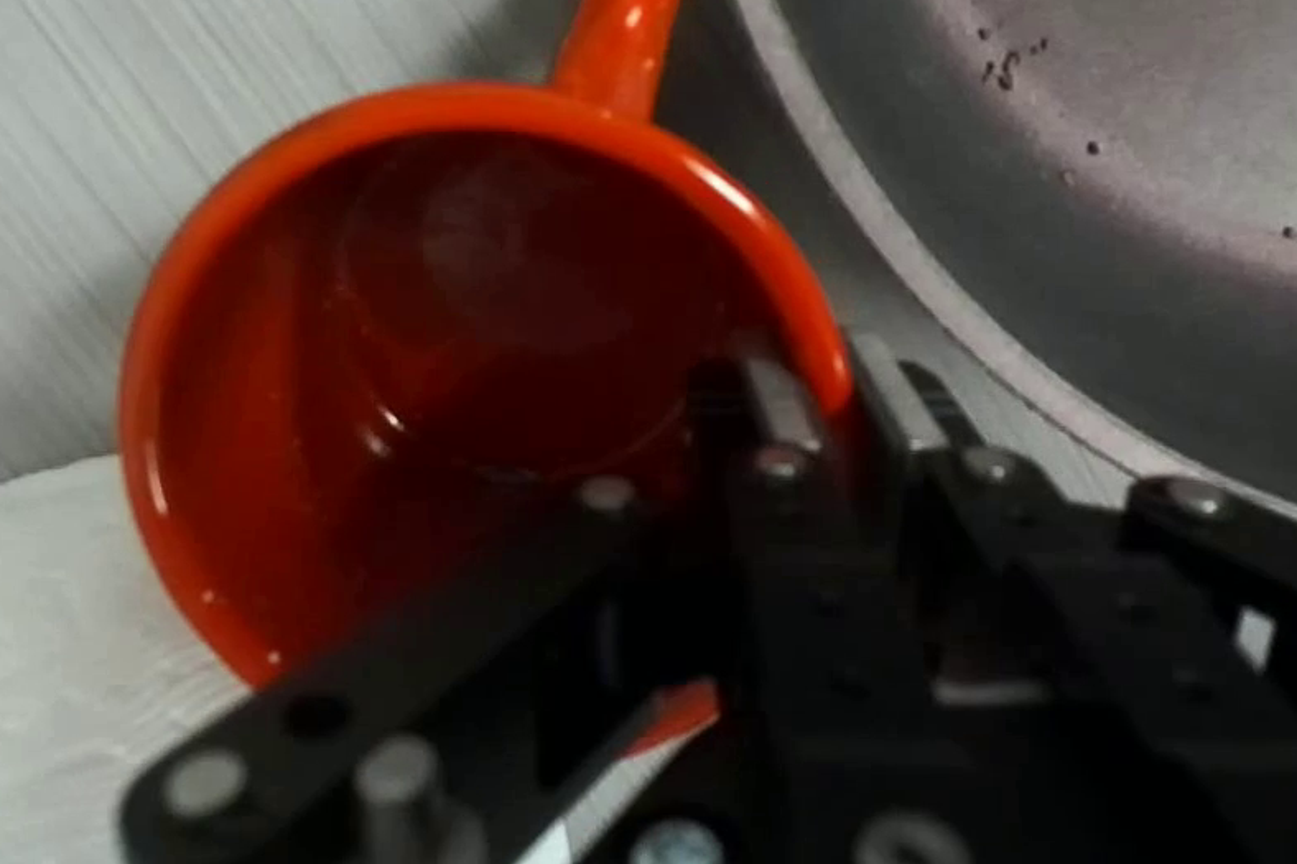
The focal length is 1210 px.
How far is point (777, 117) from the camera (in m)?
0.214
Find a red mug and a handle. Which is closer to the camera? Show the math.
Red mug: at (453, 282), depth ≈ 19.3 cm
Handle: at (606, 73), depth ≈ 15.4 cm
Compare the depths: 15.4 < 19.3
Closer: handle
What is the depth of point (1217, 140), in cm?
22.0
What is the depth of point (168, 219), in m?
0.213
